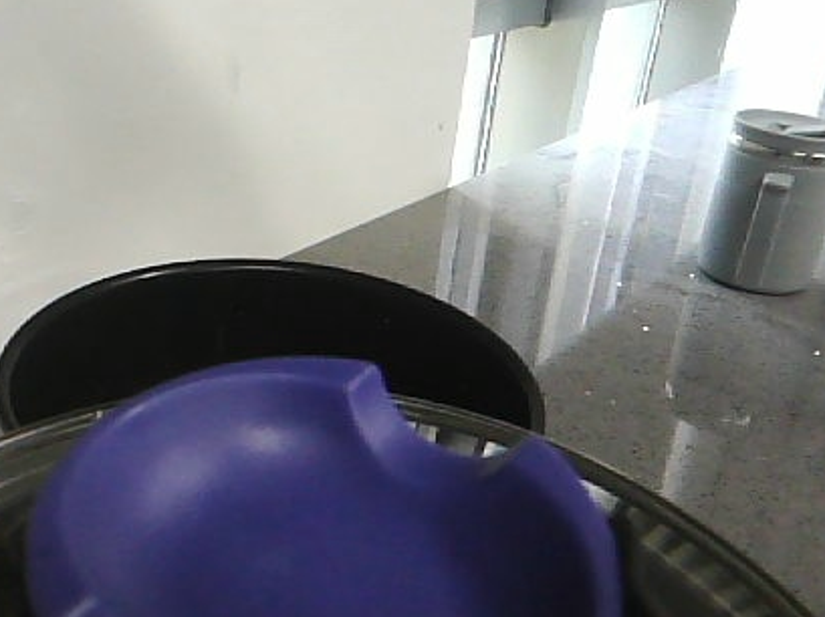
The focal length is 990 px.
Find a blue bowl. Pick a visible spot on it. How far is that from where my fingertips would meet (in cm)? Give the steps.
Where the fingertips would meet: at (324, 572), depth: about 11.6 cm
Blue bowl: at (319, 603), depth: about 10.9 cm
Forward = object depth - fingertip depth = 10.9 - 11.6 = -0.7 cm
Right of the fingertips: about 0.0 cm
Down from the fingertips: about 0.1 cm
Straight-line distance = sqrt(forward^2 + right^2 + down^2) = sqrt((-0.7)^2 + 0.0^2 + 0.1^2) = 0.7 cm
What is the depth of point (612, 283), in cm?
76.4
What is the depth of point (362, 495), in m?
0.120
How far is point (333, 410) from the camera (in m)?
0.124
